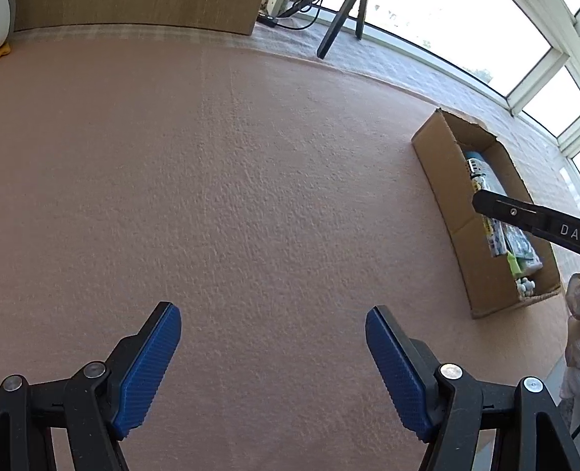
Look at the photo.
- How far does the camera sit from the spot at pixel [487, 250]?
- 27.9 cm
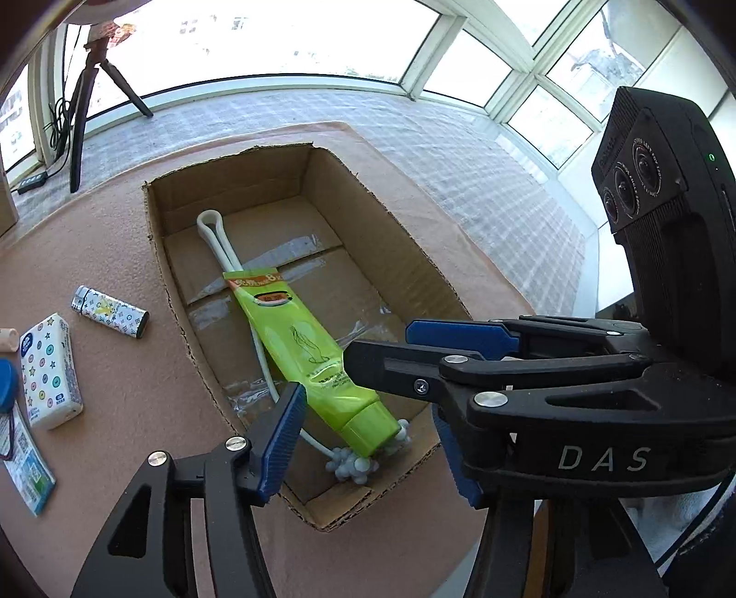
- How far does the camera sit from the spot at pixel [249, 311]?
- 16.8 cm
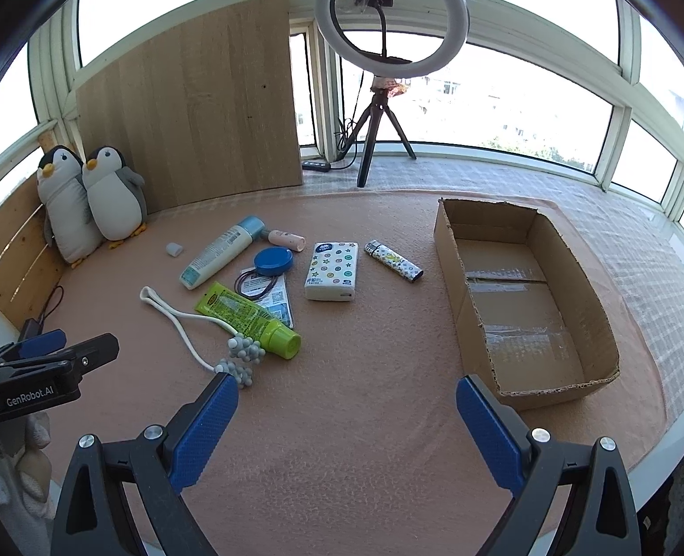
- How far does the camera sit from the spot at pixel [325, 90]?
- 46.3 cm
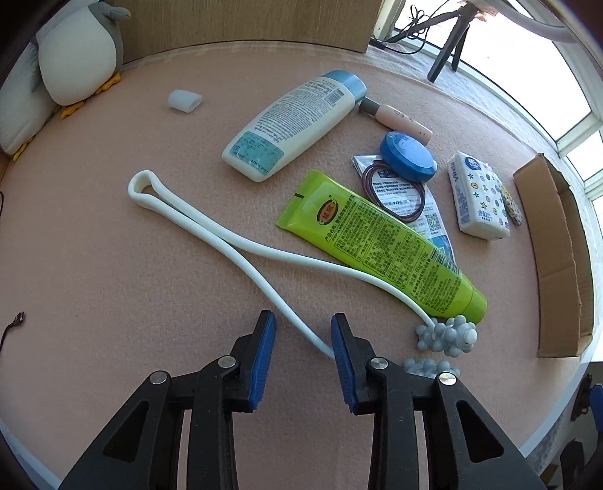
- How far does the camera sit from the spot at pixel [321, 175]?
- 14.6 cm
